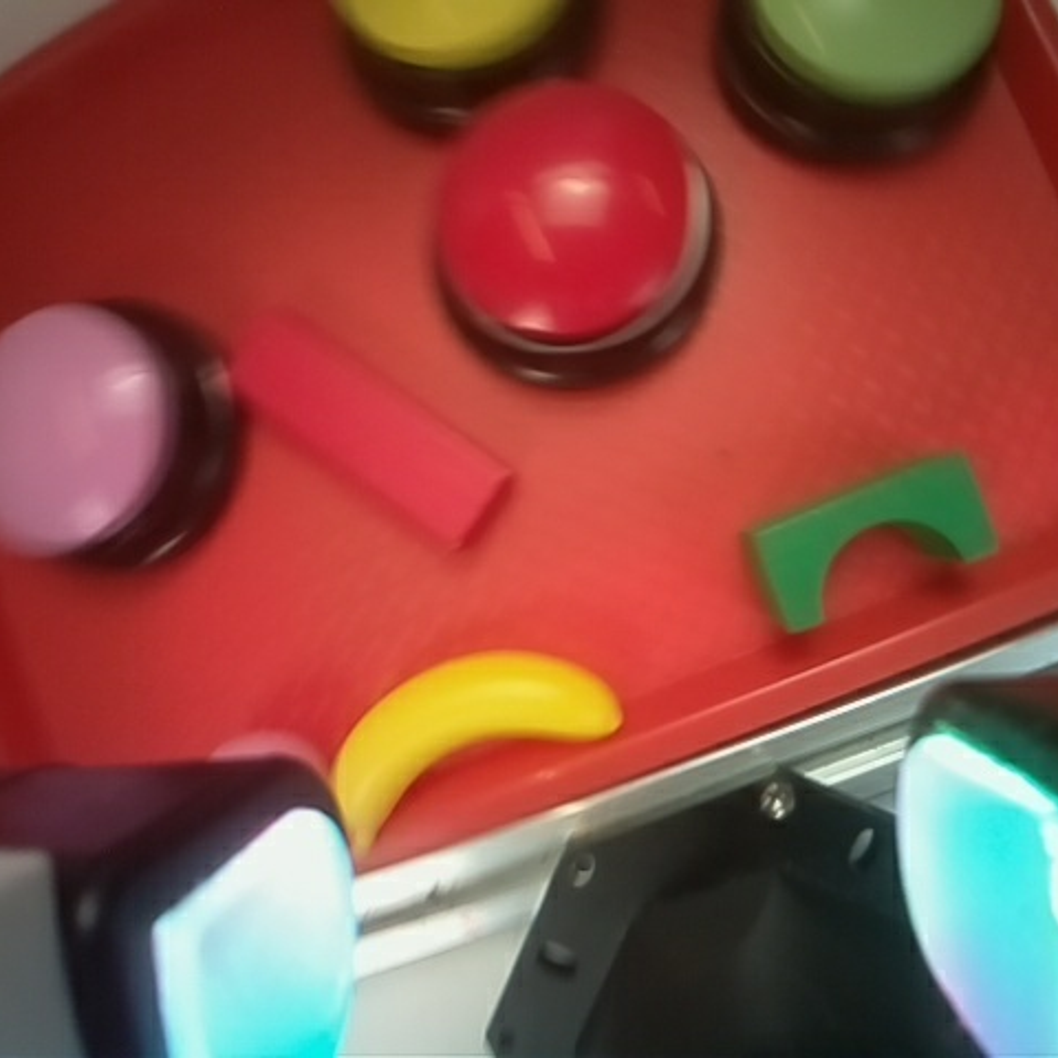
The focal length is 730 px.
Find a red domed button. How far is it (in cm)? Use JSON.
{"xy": [571, 219], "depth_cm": 19.2}
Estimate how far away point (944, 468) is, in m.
0.194
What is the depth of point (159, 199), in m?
0.234
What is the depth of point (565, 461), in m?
0.227
